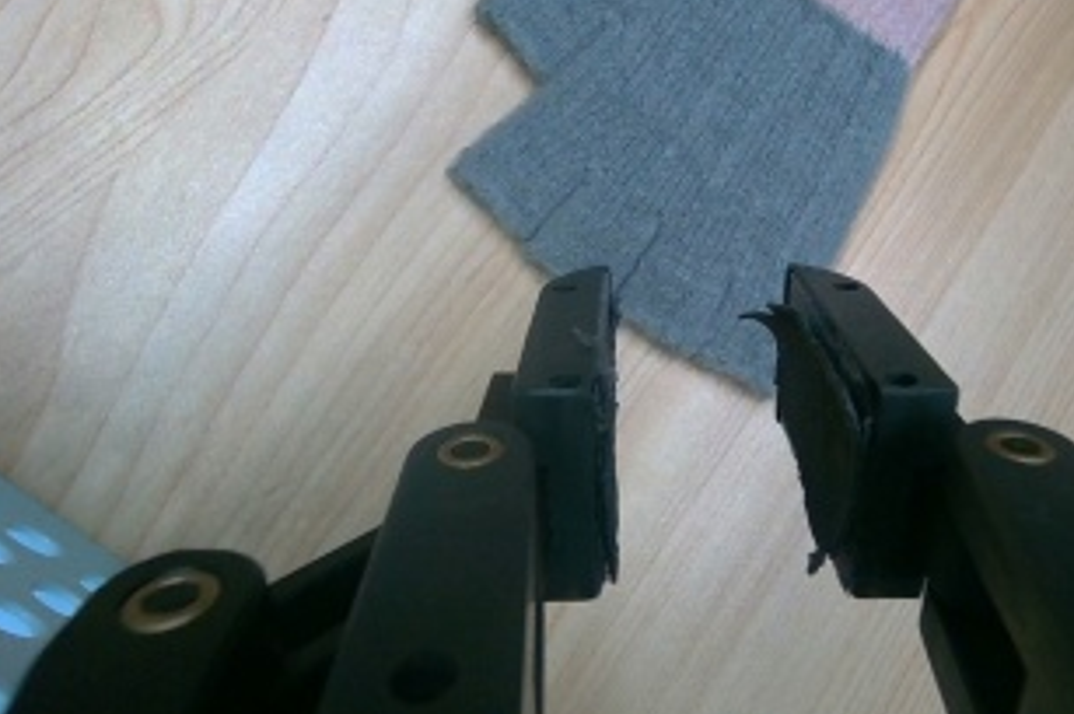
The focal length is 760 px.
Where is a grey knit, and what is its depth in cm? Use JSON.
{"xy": [680, 166], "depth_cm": 18.9}
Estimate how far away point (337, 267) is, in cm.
17.3
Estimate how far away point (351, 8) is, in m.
0.18
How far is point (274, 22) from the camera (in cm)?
17.8
